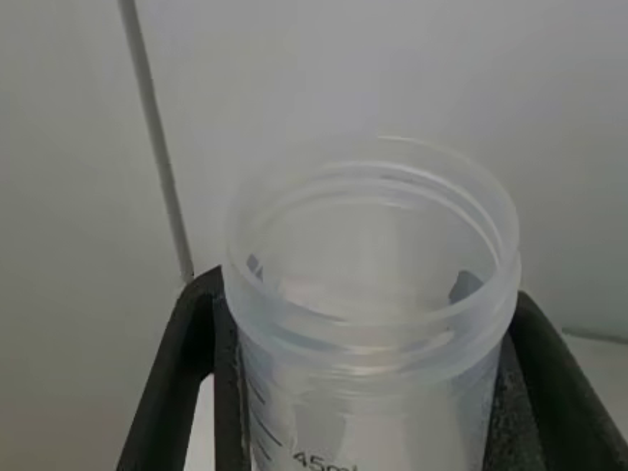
The depth at the spot at <61, 447> is 0.61 m.
From the lens, the spot at <605, 333> is about 0.35 m away.
Measured from the camera, the farther of the spot at <430, 111> and the spot at <140, 190> is the spot at <140, 190>.
The estimated depth of the spot at <558, 160> from the camera is 0.30 m.
